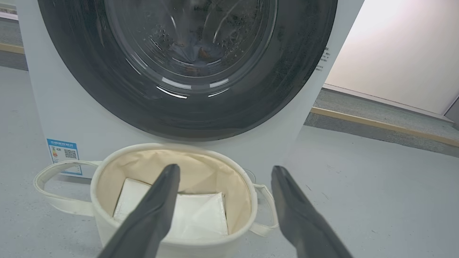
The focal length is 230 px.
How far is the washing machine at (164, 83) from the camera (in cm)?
47.3
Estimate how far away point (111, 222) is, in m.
0.337
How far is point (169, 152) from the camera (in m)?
0.545
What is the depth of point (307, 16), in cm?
38.8
